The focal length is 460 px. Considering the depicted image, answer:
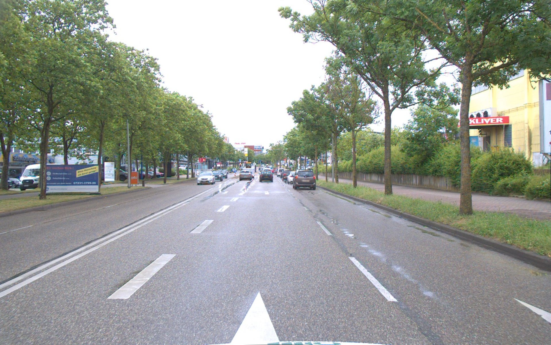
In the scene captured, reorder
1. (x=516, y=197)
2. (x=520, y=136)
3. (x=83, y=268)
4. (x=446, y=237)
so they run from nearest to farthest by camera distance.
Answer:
(x=83, y=268), (x=446, y=237), (x=516, y=197), (x=520, y=136)

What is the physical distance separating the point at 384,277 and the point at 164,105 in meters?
39.4

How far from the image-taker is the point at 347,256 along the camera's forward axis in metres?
8.48

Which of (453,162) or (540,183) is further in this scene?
(453,162)

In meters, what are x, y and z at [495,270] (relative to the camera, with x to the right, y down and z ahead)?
(3.44, 1.53, 7.40)

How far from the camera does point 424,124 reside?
3255cm

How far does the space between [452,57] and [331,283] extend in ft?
33.2

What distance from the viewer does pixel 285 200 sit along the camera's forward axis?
2421 cm

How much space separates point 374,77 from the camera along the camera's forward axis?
74.8ft

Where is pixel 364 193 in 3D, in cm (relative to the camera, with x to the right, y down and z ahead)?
(468, 126, 2564)

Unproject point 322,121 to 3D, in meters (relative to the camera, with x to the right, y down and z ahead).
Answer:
(3.69, -4.01, 40.42)

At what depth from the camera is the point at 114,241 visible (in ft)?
33.4

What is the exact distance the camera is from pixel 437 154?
31.4 meters

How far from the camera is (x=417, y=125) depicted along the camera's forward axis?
3272cm

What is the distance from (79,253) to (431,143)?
92.8 feet

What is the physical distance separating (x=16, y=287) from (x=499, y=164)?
2275 centimetres

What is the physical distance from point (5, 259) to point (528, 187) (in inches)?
788

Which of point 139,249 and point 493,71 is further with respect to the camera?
point 493,71

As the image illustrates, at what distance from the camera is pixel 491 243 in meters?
10.1

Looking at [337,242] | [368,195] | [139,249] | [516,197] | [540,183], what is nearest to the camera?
[139,249]

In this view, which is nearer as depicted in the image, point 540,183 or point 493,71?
point 493,71

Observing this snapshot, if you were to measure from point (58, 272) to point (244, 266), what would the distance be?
2.84m

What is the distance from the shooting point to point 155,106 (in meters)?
40.1
